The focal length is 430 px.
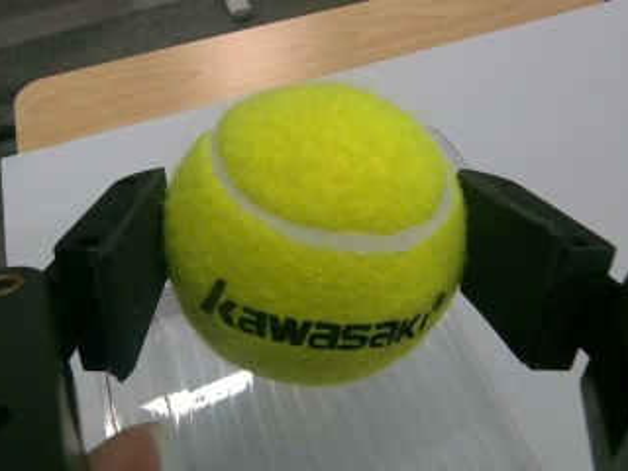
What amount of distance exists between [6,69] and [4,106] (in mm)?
170

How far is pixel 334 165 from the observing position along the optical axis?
0.280 feet

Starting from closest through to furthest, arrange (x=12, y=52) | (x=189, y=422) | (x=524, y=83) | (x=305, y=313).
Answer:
(x=305, y=313) < (x=189, y=422) < (x=524, y=83) < (x=12, y=52)

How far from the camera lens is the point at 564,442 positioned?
204 mm

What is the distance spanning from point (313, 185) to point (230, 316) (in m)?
0.032

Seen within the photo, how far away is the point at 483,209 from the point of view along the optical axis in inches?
3.92

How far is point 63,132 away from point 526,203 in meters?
0.333

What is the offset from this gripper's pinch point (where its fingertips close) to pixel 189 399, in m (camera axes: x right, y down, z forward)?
(-0.057, 0.084, 0.093)

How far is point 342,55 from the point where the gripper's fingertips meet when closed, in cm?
30.0

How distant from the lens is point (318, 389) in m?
0.207

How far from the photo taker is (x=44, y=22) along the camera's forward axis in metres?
1.412

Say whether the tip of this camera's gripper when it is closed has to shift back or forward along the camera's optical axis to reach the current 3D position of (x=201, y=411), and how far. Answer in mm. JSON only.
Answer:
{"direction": "forward", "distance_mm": 91}

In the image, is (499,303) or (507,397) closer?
(499,303)

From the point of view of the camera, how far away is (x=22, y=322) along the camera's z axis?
0.062 metres

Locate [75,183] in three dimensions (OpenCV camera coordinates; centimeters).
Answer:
(-15.4, -3.4, 26.4)

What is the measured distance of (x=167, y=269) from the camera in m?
0.102

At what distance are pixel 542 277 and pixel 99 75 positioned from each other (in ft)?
1.231

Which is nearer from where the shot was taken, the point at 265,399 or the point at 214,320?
the point at 214,320

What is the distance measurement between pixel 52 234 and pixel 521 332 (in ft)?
0.826

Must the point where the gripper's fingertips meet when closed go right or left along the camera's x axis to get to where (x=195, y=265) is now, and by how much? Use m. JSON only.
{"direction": "left", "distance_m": 0.022}

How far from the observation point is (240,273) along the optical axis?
8.3 cm

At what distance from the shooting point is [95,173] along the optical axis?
268 mm

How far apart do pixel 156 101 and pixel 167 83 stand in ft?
0.069

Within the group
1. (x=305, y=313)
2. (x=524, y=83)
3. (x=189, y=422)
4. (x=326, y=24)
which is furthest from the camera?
(x=326, y=24)

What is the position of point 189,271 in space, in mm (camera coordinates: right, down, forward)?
(-27, 8, 90)

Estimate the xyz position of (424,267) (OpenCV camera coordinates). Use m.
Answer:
(0.022, 0.006, 0.087)
